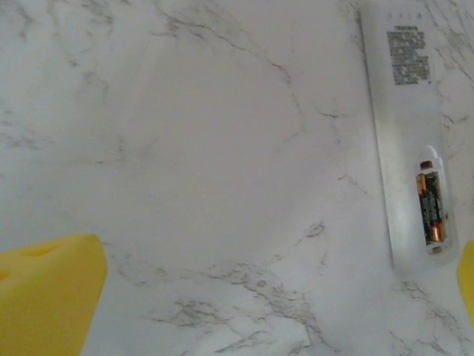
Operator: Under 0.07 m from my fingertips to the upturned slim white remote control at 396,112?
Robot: no
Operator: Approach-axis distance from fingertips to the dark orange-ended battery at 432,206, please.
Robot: 0.114 m
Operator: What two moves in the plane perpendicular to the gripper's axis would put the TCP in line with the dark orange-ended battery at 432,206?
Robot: 0.097 m to the right / 0.074 m down
